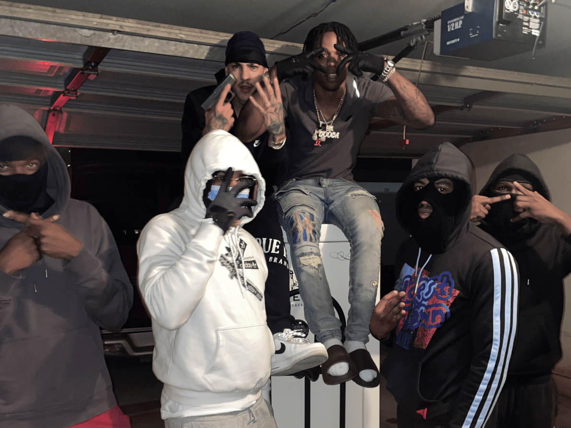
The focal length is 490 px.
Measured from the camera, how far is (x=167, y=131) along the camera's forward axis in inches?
203

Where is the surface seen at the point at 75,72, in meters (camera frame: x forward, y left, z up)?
(2.95, 1.27, 0.86)

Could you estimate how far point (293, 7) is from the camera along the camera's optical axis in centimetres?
343

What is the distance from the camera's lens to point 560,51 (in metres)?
4.20

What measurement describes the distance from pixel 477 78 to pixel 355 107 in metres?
1.05

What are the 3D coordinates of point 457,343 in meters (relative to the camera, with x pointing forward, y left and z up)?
(2.21, -0.78, -0.59)

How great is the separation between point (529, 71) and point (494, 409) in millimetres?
3657

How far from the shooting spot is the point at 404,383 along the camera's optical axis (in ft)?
7.54

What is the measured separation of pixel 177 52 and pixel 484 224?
2043 mm

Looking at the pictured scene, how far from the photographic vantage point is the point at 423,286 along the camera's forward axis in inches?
92.6

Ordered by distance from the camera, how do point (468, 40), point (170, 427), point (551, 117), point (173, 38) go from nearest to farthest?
point (170, 427) → point (173, 38) → point (468, 40) → point (551, 117)

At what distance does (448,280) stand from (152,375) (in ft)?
13.0

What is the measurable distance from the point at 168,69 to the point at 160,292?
164 centimetres

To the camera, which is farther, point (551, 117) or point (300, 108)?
point (551, 117)

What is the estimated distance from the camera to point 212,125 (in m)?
2.32

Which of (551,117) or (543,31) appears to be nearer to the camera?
(543,31)

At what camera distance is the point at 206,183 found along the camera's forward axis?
73.6 inches

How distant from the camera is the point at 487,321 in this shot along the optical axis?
2068 millimetres

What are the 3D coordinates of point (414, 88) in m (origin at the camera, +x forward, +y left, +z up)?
(2.65, -0.70, 0.68)

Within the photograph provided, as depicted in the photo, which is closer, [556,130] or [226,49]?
[226,49]

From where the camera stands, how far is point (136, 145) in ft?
18.8

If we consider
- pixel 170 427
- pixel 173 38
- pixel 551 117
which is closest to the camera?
pixel 170 427

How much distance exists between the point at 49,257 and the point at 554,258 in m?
2.64
